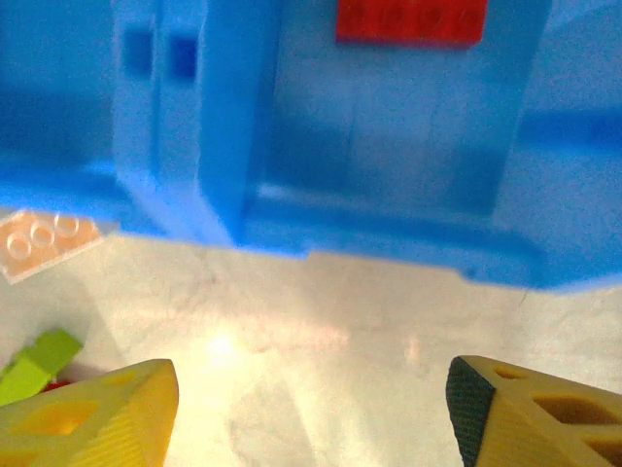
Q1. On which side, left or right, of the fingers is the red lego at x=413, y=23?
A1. Right.

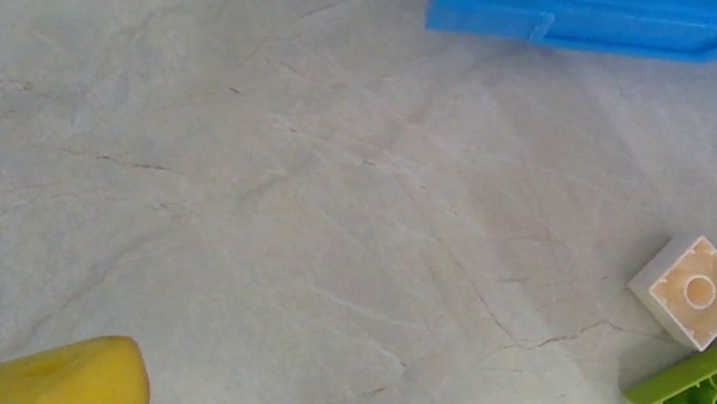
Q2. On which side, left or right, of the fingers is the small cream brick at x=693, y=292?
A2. Right.

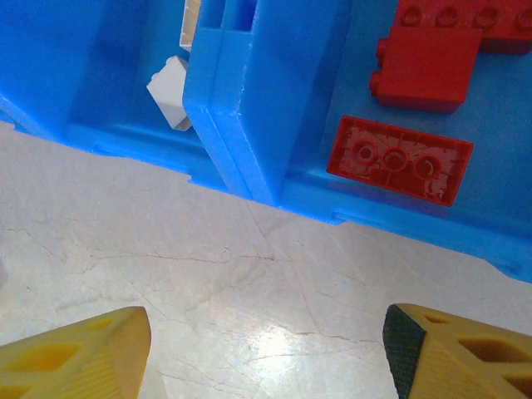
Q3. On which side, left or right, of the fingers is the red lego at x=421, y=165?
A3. Right.

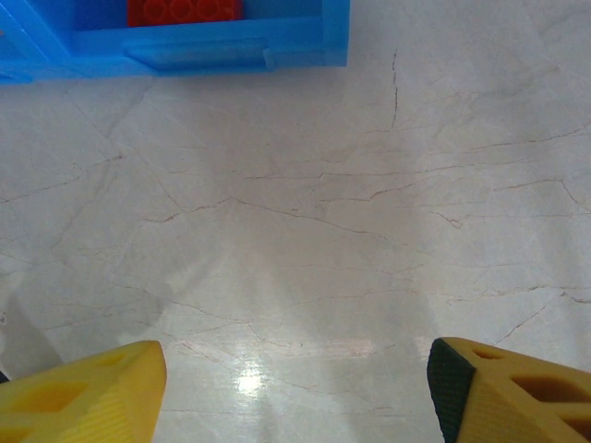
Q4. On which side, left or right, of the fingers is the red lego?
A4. Left.

